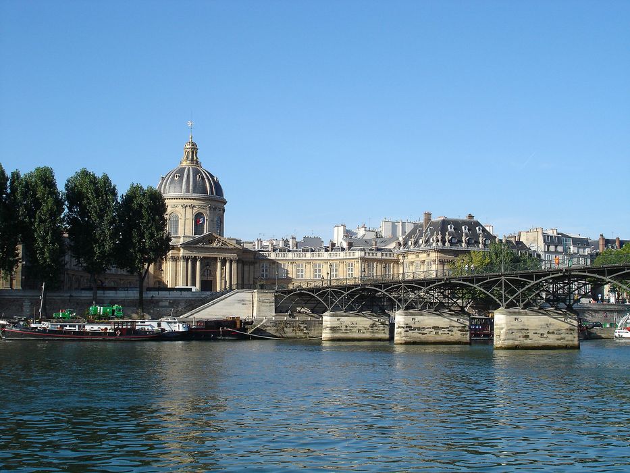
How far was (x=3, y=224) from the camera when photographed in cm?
7838

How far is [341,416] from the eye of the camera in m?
31.9

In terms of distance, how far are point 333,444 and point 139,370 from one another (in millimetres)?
23358

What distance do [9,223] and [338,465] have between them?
62971 mm

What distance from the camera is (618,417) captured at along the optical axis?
105 feet

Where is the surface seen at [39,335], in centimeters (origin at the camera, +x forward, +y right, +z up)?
(7538, -2345, -842)

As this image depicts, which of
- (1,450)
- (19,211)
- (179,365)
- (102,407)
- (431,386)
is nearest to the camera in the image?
(1,450)

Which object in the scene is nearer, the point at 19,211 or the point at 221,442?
the point at 221,442

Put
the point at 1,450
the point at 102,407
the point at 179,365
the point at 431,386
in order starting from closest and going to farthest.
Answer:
the point at 1,450
the point at 102,407
the point at 431,386
the point at 179,365

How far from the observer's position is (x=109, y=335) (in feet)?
254

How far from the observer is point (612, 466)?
941 inches

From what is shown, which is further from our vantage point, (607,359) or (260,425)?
(607,359)

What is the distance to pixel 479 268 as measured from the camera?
7225 centimetres

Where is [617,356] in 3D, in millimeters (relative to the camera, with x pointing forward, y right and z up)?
(62812, 21459, -8502)

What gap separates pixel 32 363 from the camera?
166ft

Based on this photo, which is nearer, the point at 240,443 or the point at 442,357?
the point at 240,443

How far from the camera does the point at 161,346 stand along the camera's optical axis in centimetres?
6862

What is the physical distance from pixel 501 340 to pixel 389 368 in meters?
17.4

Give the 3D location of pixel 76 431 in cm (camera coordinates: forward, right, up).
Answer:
(2836, -763, -624)

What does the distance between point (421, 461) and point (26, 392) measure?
794 inches

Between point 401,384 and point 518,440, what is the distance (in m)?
15.3

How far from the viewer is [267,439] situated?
89.2 ft

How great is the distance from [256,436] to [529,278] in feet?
137
